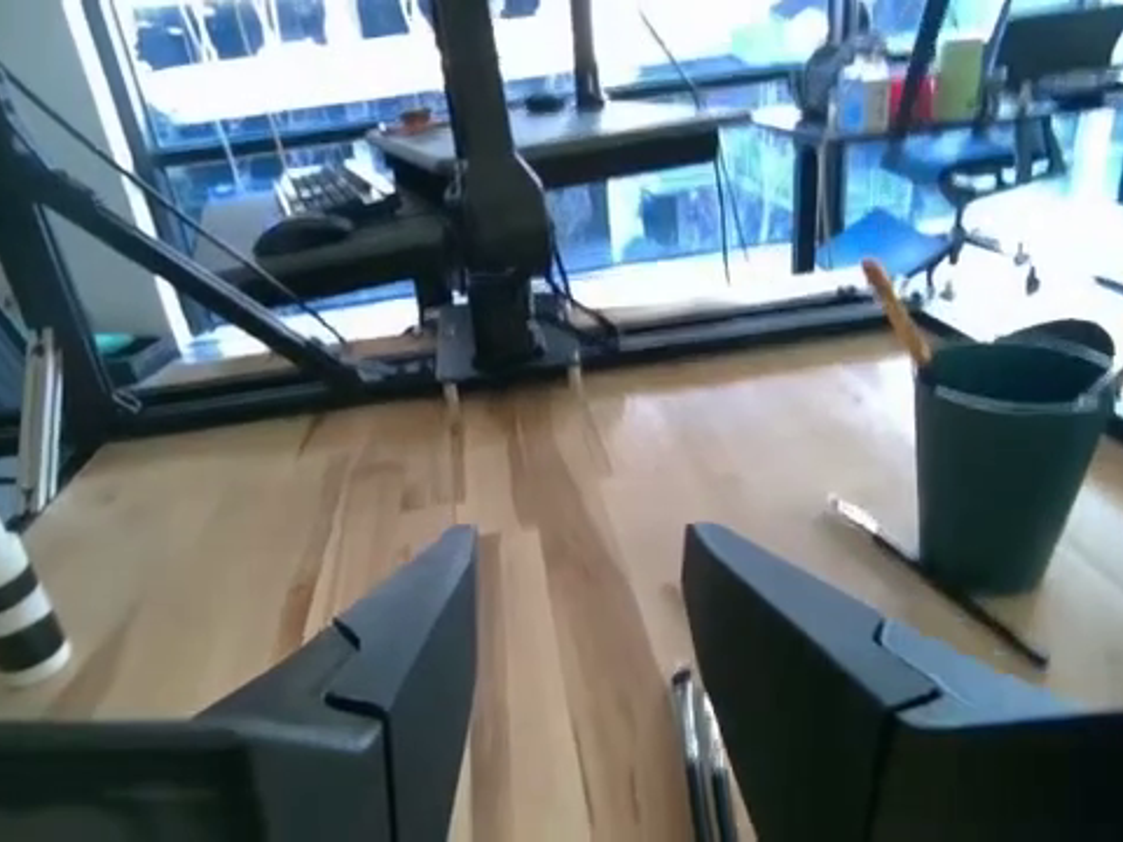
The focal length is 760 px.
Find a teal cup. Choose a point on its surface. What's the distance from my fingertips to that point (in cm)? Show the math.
Where the fingertips would meet: at (596, 548), depth: about 10.9 cm
Teal cup: at (1009, 478), depth: about 33.1 cm
Ahead = object depth - fingertip depth = 33.1 - 10.9 = 22.2 cm
Right of the fingertips: about 20.4 cm
Down from the fingertips: about 0.7 cm
Distance = sqrt(ahead^2 + right^2 + down^2) = sqrt(22.2^2 + 20.4^2 + 0.7^2) = 30.2 cm
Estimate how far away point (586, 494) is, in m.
0.491
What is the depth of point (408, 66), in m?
3.340
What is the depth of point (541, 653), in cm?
36.6
